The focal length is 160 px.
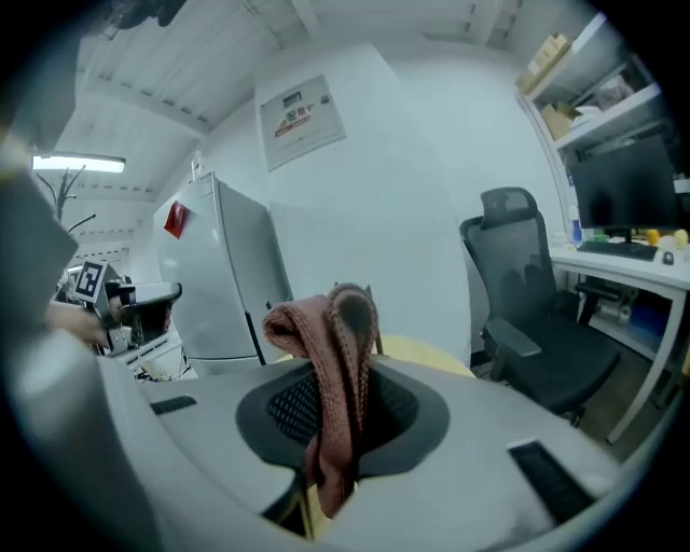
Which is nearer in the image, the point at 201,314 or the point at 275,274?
the point at 201,314

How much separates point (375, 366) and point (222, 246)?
72.1 centimetres

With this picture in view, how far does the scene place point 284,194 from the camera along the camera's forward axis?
2.580ft

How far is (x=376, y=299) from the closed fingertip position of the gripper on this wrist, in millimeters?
681

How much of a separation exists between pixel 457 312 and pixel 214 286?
1.114 m

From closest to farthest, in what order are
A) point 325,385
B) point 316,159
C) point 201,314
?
point 325,385 → point 201,314 → point 316,159

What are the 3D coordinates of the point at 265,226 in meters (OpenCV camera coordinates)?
(-0.539, -0.304, 0.987)

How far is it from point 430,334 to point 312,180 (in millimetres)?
979

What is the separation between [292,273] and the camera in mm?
846

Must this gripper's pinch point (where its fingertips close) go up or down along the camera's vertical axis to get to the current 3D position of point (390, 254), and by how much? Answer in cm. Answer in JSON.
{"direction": "up", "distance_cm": 13.4}

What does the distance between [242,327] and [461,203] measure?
4.203 feet

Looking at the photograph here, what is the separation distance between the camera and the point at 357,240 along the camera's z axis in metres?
0.743

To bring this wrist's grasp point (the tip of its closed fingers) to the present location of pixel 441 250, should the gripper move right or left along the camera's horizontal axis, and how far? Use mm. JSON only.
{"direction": "right", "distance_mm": 433}

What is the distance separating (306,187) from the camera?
0.753 metres

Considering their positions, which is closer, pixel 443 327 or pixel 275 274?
pixel 443 327

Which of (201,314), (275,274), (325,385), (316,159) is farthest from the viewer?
(275,274)

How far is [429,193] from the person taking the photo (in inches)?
25.05

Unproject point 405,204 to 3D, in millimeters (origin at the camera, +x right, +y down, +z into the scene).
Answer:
(263, -306, 668)

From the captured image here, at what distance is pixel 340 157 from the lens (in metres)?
0.693

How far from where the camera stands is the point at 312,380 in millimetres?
79

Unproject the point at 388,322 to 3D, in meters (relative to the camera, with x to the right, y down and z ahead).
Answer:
(0.207, 0.250, 0.771)

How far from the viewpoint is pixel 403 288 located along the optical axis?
28.75 inches

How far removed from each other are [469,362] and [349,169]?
3.912 feet

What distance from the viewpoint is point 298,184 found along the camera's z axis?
76.1 cm

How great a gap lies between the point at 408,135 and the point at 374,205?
1.295ft

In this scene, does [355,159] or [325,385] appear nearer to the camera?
[325,385]

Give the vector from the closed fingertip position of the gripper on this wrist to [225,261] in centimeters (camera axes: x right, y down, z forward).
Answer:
(-48.3, -9.8, 45.9)
